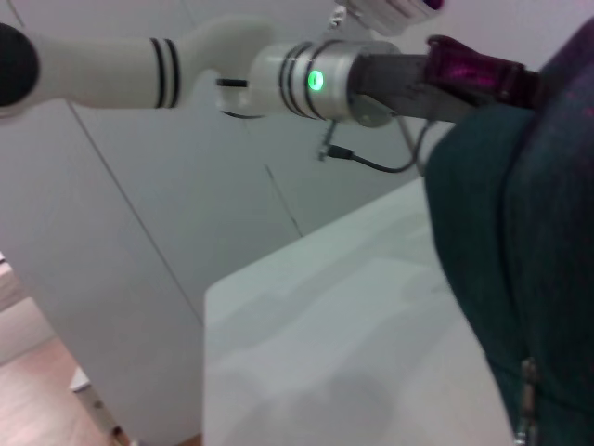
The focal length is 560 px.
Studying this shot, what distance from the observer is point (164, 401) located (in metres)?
1.537

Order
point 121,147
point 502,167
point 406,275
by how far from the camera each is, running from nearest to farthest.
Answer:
point 502,167, point 406,275, point 121,147

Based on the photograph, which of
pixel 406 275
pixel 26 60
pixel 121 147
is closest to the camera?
pixel 26 60

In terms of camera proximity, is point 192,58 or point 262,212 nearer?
point 192,58

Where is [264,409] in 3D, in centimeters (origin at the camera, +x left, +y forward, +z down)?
(3.1, 45.0, 14.7)

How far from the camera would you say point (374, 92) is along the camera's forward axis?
38.4cm

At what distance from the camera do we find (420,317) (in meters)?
0.477

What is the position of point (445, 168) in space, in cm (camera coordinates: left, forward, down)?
(-5.8, 23.0, -2.3)

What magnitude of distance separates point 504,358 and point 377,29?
1.065 feet

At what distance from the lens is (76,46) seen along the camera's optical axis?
430 mm

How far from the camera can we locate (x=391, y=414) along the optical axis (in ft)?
1.251

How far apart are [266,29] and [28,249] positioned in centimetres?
110.1

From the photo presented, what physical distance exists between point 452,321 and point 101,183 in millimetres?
1082

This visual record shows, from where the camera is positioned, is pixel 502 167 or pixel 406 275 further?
pixel 406 275

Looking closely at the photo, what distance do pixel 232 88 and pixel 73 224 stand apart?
99.3cm

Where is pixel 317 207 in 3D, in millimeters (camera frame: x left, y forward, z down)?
(-37, 1421, -43)

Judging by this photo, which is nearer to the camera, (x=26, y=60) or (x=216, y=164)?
(x=26, y=60)

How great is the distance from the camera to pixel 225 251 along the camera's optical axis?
1.427 m

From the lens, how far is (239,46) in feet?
1.602

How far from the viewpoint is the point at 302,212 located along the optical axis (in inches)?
55.92

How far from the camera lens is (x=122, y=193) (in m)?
1.353

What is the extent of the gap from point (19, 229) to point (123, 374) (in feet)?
1.503

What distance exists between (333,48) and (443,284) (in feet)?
0.765
